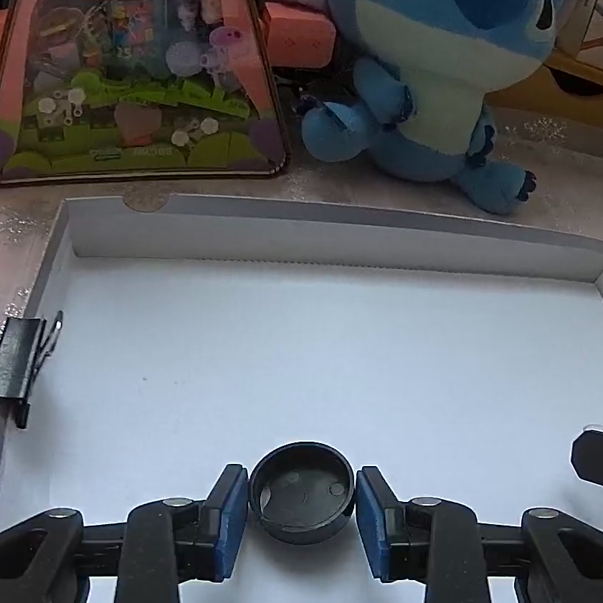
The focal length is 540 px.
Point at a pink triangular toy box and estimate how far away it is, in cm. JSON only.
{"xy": [123, 56], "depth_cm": 24.3}
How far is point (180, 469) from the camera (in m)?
0.179
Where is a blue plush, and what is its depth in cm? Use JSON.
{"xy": [431, 41], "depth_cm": 24.9}
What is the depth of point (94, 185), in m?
0.280
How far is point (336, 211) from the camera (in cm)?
24.1
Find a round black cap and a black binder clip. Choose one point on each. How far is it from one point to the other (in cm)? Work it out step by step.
Round black cap: pixel (302, 504), depth ≈ 16.2 cm
Black binder clip: pixel (19, 364), depth ≈ 15.4 cm
Gap in the image plane ≈ 10.1 cm
Depth gap = 16.2 - 15.4 = 0.8 cm
Distance = √(gap in the image plane² + depth gap²) = √(10.1² + 0.8²) = 10.1 cm
